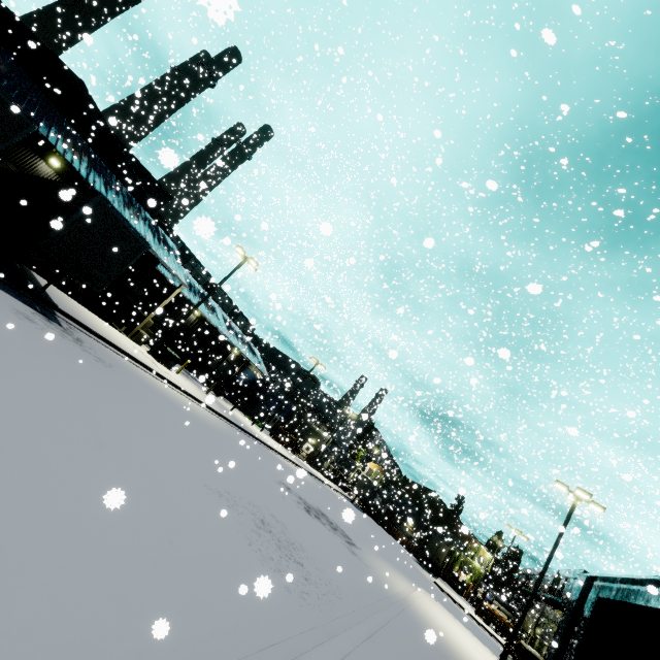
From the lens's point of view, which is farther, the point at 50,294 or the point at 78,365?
the point at 50,294

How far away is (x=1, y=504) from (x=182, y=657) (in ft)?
8.63

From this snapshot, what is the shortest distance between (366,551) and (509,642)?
7995 mm

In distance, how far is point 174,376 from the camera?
879 inches

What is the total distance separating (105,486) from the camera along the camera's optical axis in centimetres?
552

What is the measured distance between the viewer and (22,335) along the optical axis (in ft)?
28.7

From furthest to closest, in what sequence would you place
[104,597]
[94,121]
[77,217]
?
1. [94,121]
2. [77,217]
3. [104,597]

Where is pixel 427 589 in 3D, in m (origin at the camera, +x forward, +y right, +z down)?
(26.22, 7.74, 20.61)

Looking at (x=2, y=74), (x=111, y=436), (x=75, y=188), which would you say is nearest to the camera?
(x=111, y=436)

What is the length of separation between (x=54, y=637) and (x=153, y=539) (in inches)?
95.0

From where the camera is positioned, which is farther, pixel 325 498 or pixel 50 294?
pixel 325 498

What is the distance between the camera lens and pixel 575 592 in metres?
11.1

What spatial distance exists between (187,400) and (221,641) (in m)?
16.7

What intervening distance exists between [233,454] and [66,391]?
9436 millimetres

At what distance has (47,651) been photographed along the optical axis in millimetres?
2760

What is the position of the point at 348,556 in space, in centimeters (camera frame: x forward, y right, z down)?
(1492, 82, 1024)

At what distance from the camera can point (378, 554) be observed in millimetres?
23094

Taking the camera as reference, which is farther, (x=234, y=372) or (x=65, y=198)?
(x=234, y=372)

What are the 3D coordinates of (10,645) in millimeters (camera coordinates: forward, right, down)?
(2607, -2522, 2489)

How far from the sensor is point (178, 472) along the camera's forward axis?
8492mm

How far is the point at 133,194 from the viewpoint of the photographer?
26234 millimetres

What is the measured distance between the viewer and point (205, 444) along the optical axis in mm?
13297

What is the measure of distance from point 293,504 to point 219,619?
12.0 m
